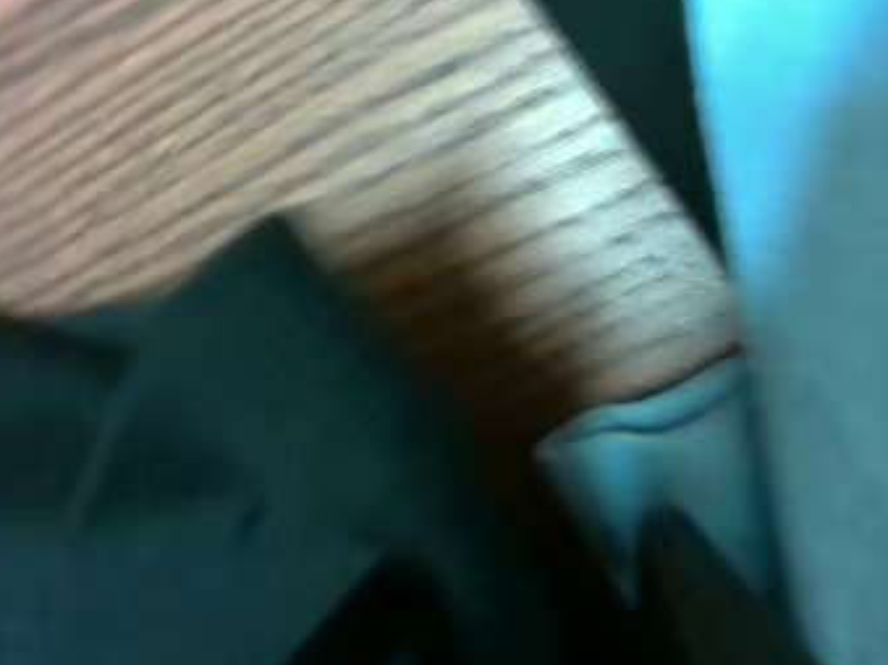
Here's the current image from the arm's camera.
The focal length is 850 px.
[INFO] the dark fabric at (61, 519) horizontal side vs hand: left
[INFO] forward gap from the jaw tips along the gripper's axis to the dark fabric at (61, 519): 18 millimetres
